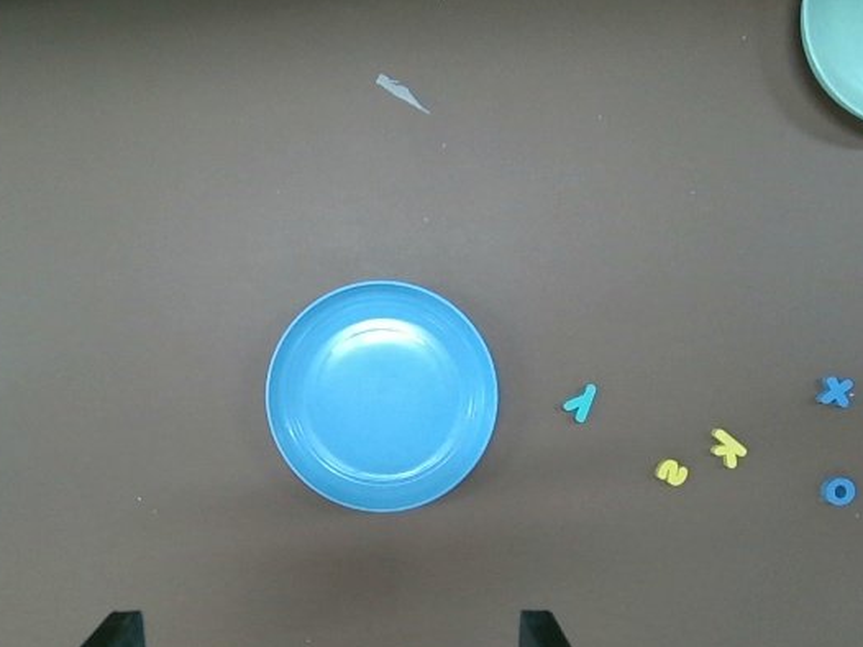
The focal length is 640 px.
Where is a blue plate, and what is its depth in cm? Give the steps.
Position in the image: (381, 376)
Edge pixels: (280, 345), (485, 448)
Apparent size = √((485 − 280)² + (448 − 345)²) = 229 px
Physical size ≈ 19.7 cm
Depth = focal length × physical size / apparent size = 640 × 19.7 / 229 = 55.1 cm
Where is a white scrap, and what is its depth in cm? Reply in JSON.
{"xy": [392, 86], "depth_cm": 54.9}
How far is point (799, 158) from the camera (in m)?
0.542
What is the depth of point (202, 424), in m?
0.573
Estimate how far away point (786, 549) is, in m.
0.565
